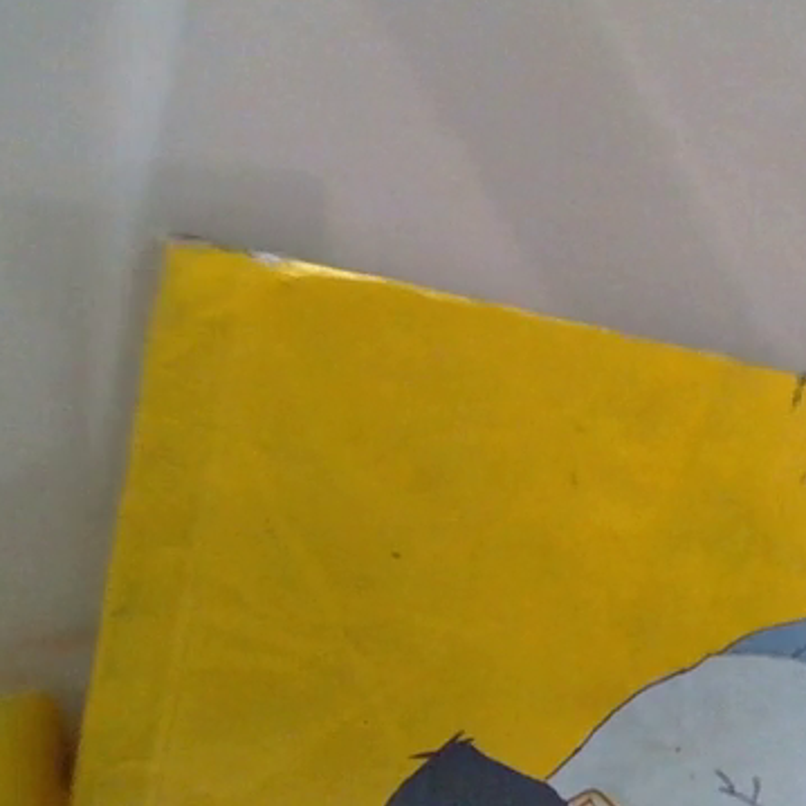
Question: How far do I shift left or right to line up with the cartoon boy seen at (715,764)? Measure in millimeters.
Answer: 26 mm right

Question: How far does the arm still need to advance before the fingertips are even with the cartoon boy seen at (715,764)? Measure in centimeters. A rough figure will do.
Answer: 1 cm

